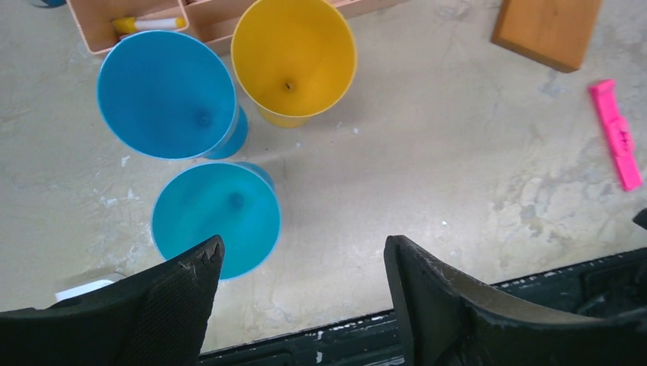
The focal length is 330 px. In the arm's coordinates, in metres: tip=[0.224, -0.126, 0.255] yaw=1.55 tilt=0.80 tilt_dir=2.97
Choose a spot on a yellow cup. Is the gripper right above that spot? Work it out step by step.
Yellow cup: at (293, 42)
Where the gripper would land: (289, 198)
Offset right in the picture ≈ -0.001 m
Offset up in the picture ≈ 0.141 m
Picture right, in the arm's axes = (cos(yaw), sin(yaw)) = (cos(1.55), sin(1.55)) = (0.021, 1.000)
Picture up, in the arm's axes = (-sin(yaw), cos(yaw)) = (-1.000, 0.021)
Move = offset right * picture right + offset up * picture up = -0.001 * (0.021, 1.000) + 0.141 * (-1.000, 0.021) = (-0.141, 0.002) m
Target = tip + move = (0.224, -0.126) + (-0.141, 0.002) = (0.083, -0.124) m
Distance to move = sqrt((-0.141)^2 + 0.002^2) = 0.141 m
Lined up (within 0.02 m)? 0.141 >= 0.02, so no
